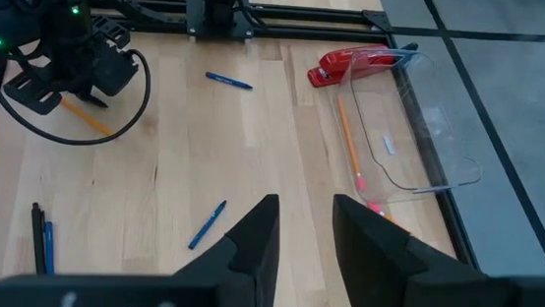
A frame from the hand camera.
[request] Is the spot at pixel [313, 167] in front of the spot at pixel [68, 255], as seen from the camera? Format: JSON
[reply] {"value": false}
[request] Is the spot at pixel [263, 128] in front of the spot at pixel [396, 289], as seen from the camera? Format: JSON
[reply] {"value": false}
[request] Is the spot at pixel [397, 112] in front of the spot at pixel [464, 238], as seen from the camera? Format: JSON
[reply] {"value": false}
